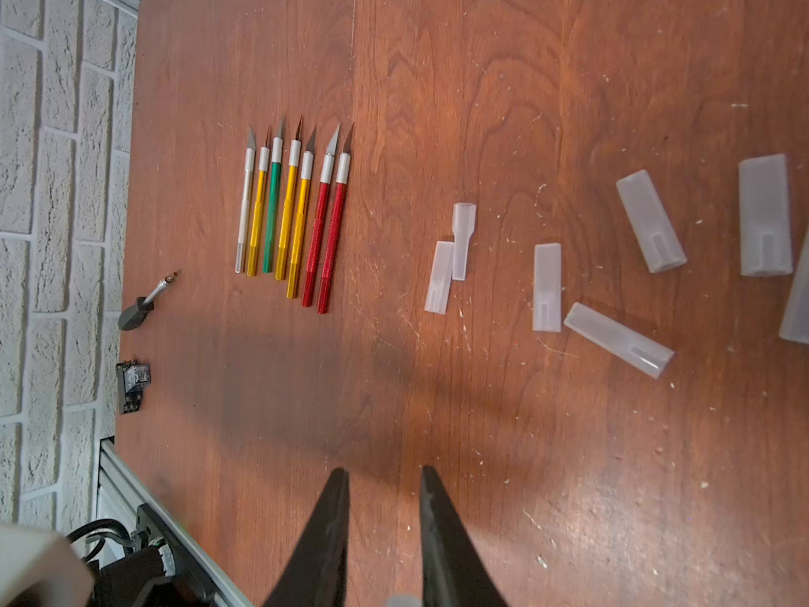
Query: Hey, is the hand aimed at the translucent protective cap at pixel (620, 340) to within about 4.7 centimeters? True or false?
Result: False
Query: What's the remaining forward stroke to the translucent protective cap at pixel (620, 340) in centimetres? Number only.
Result: 6.4
